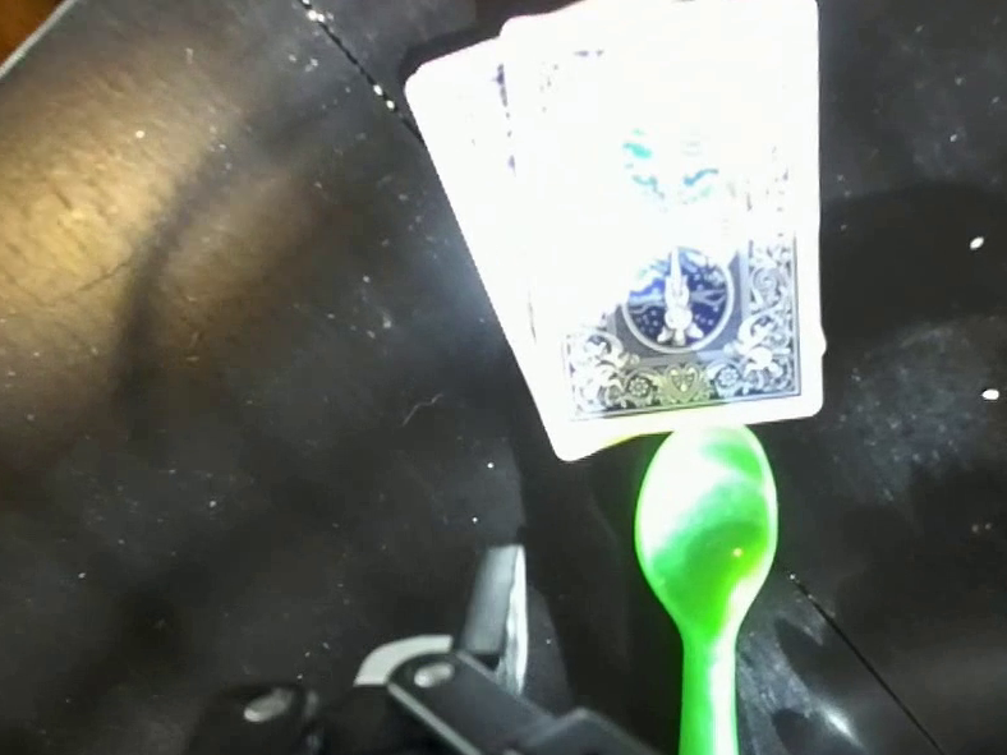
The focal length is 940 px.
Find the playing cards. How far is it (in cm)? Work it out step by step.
Position in the image: (662, 243)
Edges: (469, 250), (818, 185)
Size in pixels = √((818 − 469)² + (250 − 185)²) = 355 px
Real size ≈ 7.6 cm
Depth = focal length × real size / size in pixels = 940 × 7.6 / 355 = 20.1 cm
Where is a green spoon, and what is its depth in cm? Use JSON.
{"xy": [711, 588], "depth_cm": 21.1}
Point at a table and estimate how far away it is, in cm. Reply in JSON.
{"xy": [100, 487], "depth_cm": 21.5}
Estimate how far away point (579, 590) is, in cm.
23.0
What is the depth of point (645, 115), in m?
0.191
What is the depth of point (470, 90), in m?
0.189
